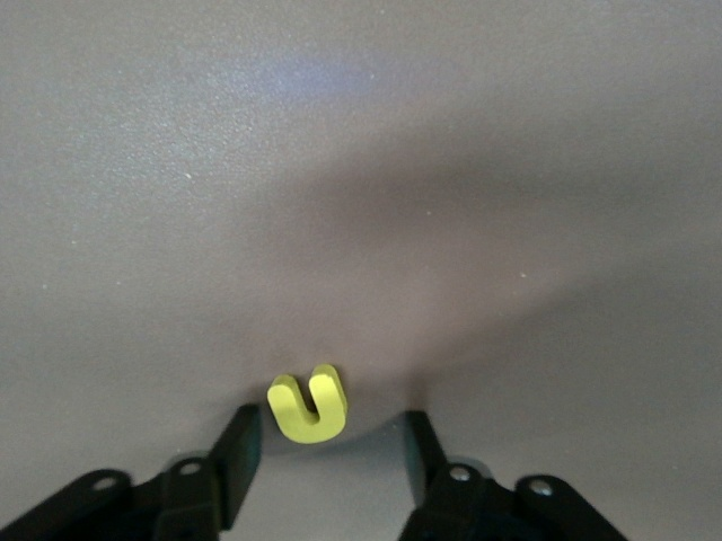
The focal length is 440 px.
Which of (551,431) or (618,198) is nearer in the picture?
(618,198)

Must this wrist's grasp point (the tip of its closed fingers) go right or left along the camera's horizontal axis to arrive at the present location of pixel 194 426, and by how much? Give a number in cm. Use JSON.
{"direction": "left", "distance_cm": 5.0}

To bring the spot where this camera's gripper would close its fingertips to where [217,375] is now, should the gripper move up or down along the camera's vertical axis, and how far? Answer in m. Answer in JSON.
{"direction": "up", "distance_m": 0.024}

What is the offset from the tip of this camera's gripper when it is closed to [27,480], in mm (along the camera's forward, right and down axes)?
(1, -117, 20)

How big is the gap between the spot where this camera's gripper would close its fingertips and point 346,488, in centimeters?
2.1

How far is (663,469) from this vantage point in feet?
0.503

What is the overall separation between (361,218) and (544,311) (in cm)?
6.6

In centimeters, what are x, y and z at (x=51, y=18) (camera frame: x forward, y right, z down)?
(12.4, -8.9, -7.2)

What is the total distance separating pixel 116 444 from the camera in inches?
6.26

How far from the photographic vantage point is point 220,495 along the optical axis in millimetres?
119

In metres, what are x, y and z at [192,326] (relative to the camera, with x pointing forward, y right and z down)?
(0.146, -0.057, 0.018)

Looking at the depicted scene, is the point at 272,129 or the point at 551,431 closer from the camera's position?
the point at 272,129

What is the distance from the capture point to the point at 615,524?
16.0cm

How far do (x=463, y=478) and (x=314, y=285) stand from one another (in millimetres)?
70

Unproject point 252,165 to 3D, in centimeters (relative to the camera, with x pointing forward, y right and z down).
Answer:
(13.2, -3.4, -3.2)

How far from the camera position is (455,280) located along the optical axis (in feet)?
0.454

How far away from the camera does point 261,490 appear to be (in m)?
0.162

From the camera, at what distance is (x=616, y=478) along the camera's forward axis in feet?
0.509

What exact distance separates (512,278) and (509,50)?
67mm

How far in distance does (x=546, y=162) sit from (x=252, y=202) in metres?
0.089

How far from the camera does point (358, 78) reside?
0.124 m

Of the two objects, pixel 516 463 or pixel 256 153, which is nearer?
pixel 256 153

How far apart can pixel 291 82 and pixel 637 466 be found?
0.568 ft

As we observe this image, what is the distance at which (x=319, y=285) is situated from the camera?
0.461 feet

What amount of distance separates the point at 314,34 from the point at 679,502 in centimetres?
20.1
